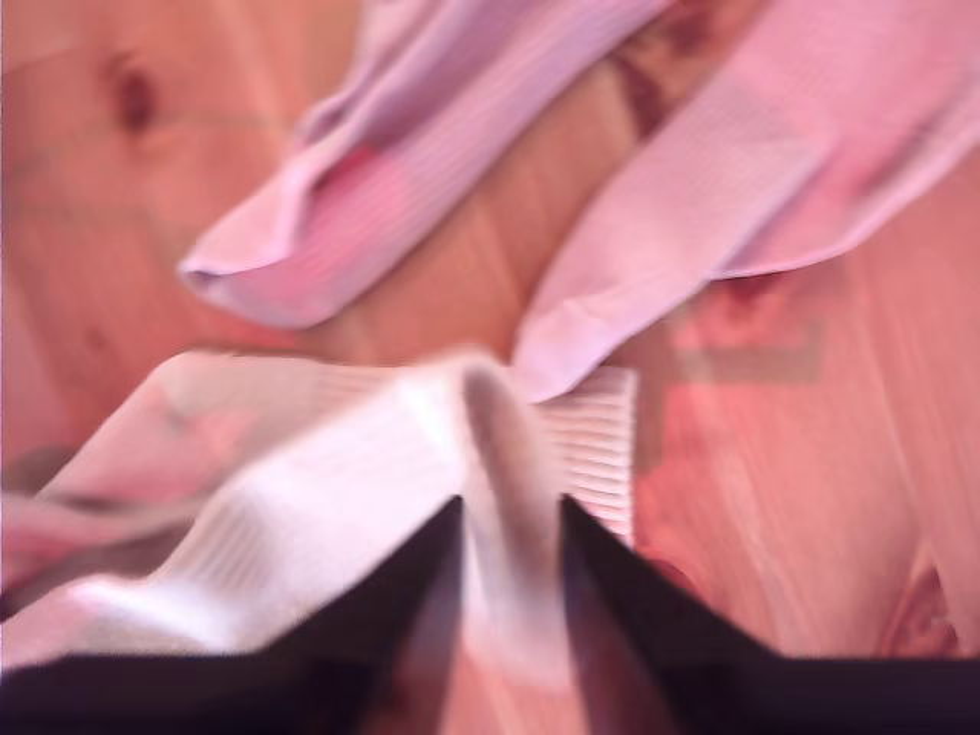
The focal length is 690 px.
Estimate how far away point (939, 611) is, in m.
0.218
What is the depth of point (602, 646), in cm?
9.5
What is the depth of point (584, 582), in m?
0.102
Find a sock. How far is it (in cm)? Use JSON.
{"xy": [838, 114], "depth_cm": 18.8}
